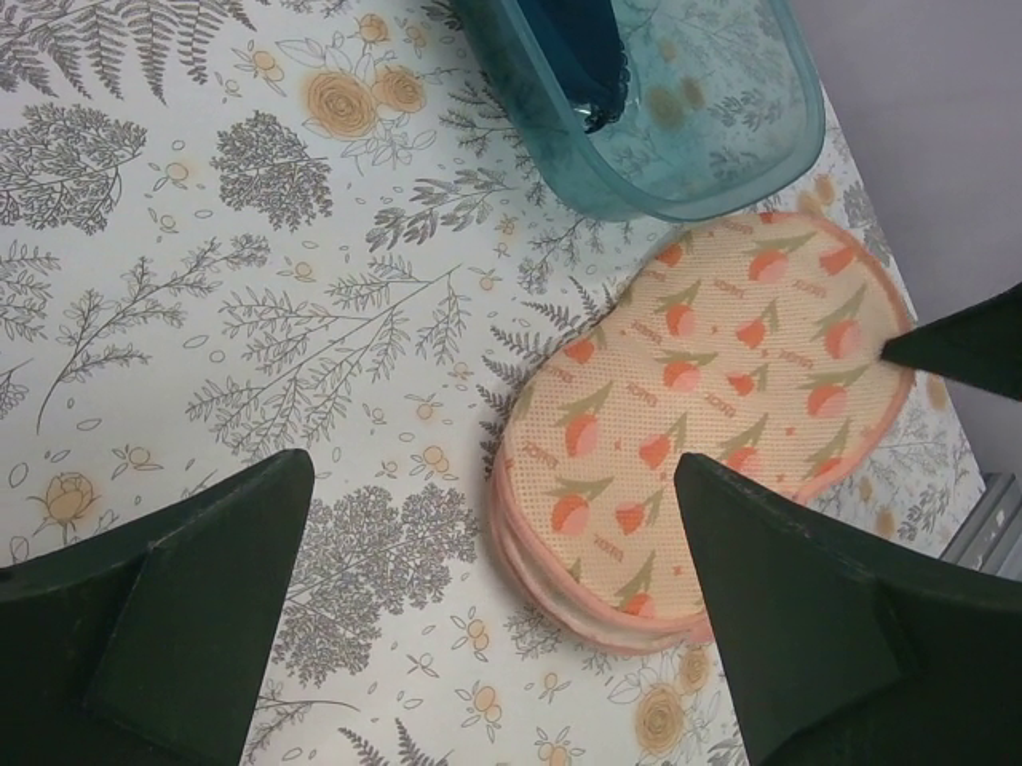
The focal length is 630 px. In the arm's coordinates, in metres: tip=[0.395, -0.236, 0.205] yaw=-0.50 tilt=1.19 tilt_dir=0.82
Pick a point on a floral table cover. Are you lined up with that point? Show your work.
Floral table cover: pixel (285, 232)
Where the gripper would land if lowered straight down: (301, 503)
Error right in the picture ≈ -0.020 m
Error up in the picture ≈ 0.135 m
Picture right, in the arm's axes = (cos(yaw), sin(yaw)) = (cos(-0.50), sin(-0.50)) = (0.878, -0.479)
Picture up, in the arm's axes = (-sin(yaw), cos(yaw)) = (0.479, 0.878)
Move = error right × picture right + error up × picture up = -0.020 × (0.878, -0.479) + 0.135 × (0.479, 0.878) = (0.047, 0.128) m
Target = tip + move = (0.395, -0.236) + (0.047, 0.128) = (0.442, -0.108) m
Length of the move = √(0.047² + 0.128²) = 0.136 m
Lined up (within 0.02 m)? 0.136 ≥ 0.02, so no
